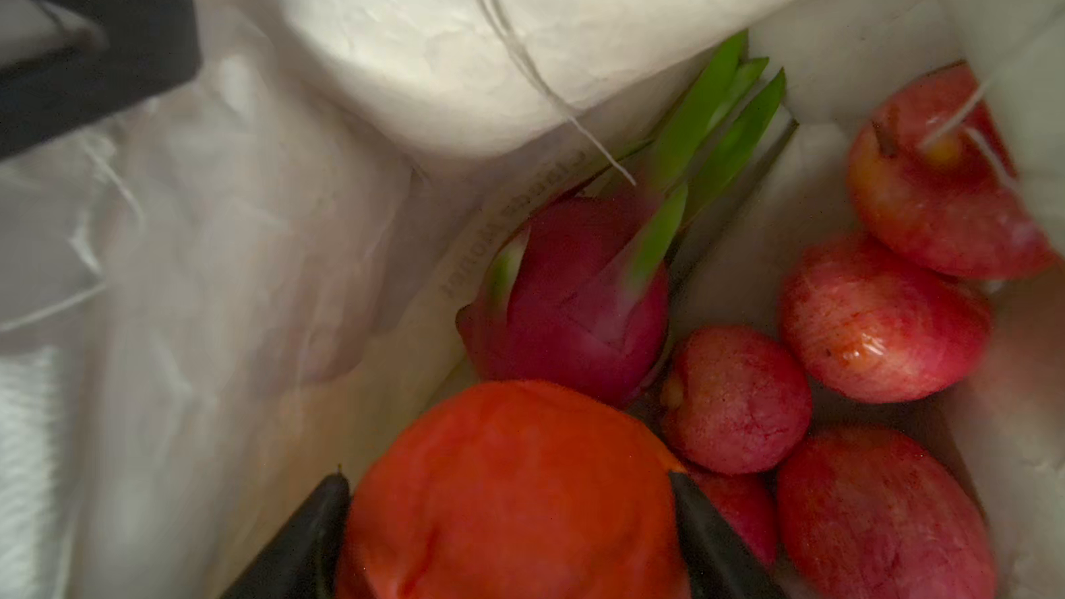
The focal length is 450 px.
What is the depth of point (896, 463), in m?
0.158
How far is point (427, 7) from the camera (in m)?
0.087
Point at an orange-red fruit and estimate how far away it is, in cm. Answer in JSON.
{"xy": [513, 552], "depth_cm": 7.1}
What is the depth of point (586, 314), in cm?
18.1
